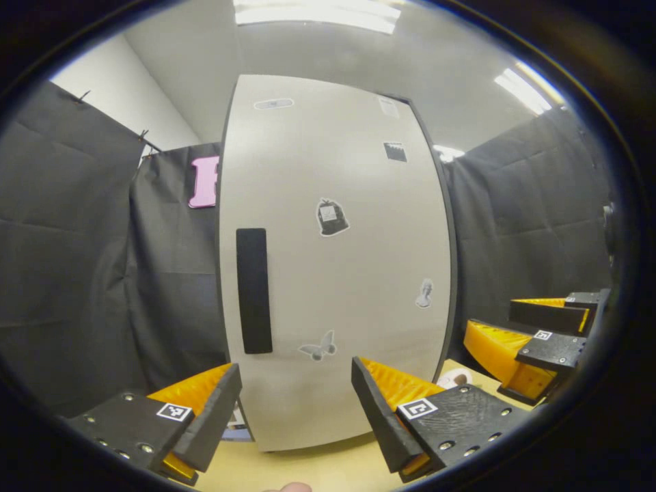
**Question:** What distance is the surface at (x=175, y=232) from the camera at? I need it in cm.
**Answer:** 88.2 cm

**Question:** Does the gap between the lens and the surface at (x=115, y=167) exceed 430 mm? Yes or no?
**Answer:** yes

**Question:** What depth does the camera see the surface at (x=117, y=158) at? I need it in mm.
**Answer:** 674 mm

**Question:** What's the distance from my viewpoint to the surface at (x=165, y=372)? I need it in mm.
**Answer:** 660 mm

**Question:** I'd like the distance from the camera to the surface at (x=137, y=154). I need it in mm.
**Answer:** 845 mm

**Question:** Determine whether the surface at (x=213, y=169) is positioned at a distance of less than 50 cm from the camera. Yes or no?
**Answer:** no

